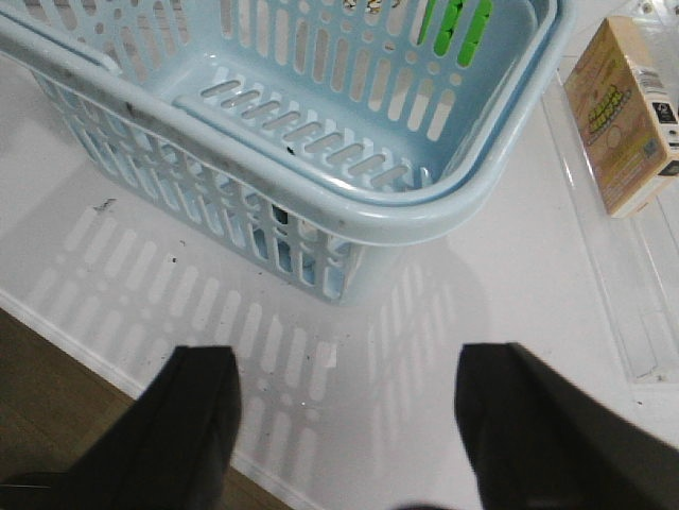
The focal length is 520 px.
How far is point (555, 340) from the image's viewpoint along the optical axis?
0.396m

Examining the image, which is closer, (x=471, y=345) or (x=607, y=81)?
(x=471, y=345)

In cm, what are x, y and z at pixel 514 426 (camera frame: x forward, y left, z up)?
(8.8, -3.0, -3.1)

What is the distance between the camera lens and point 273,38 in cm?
44.7

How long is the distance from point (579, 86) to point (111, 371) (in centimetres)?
46.2

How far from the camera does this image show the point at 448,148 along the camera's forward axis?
0.428 metres

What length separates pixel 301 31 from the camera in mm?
437

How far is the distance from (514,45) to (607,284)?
0.212m

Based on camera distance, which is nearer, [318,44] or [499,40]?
[499,40]

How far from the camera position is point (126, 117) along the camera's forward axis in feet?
0.796

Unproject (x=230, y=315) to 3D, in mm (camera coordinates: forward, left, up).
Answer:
(382, 77, -53)

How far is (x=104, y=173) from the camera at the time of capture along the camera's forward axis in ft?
1.361

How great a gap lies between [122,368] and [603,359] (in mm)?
346

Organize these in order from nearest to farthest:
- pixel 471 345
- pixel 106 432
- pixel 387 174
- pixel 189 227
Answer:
1. pixel 106 432
2. pixel 471 345
3. pixel 189 227
4. pixel 387 174

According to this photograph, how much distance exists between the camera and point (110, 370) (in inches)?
14.05

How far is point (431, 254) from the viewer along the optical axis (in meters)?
0.421

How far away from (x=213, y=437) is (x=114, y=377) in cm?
29.8

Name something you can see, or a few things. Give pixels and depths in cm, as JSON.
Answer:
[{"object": "small carton", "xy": [626, 117], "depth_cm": 42.2}]
